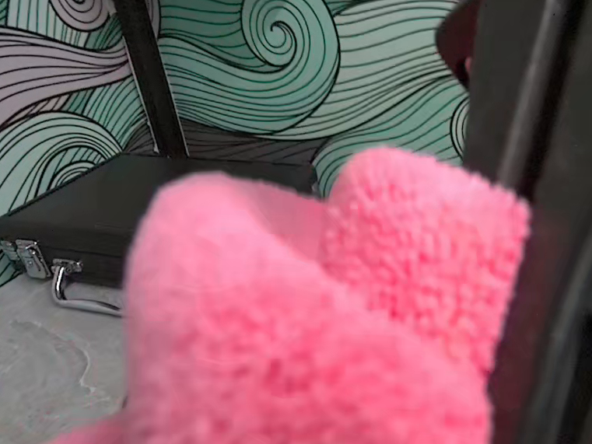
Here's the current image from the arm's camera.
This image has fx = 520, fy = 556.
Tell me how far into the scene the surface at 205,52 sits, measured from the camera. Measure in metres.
0.816 m
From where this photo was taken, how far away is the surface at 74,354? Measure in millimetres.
531 mm
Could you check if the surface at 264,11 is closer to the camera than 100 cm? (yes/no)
yes
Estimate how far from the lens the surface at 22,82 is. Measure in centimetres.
73.4 cm
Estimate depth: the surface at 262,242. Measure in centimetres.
5.9 cm
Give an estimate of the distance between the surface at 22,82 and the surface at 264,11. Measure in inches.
11.8 in
